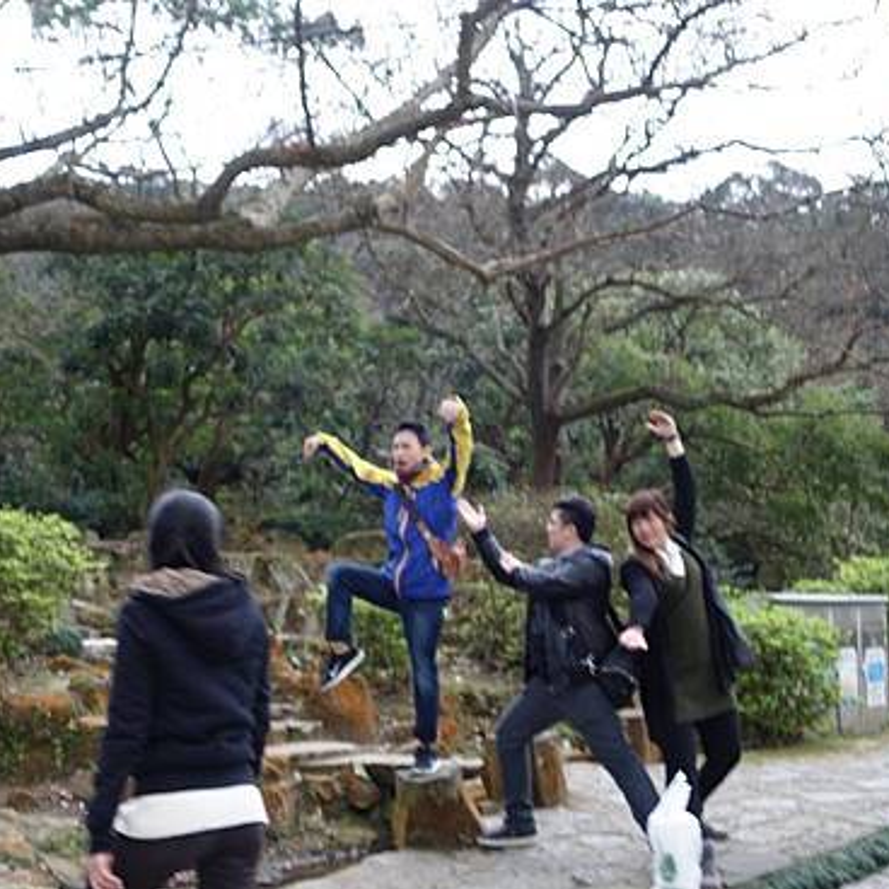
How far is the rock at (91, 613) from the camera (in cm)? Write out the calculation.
Opposite edges: (70, 607), (117, 616)
Real size ≈ 41.2 cm
Apparent size = √((117 - 70)² + (616 - 607)²) = 48 px
Focal length ≈ 1300 px
Distance from the camera = focal length · real size / apparent size = 1300 · 41.2 / 48 = 1115.8 cm
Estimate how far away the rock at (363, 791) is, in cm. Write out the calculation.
Opposite edges: (360, 768), (360, 813)
Real size ≈ 24.7 cm
Apparent size = 813 - 768 = 45 px
Distance from the camera = focal length · real size / apparent size = 1300 · 24.7 / 45 = 713.6 cm
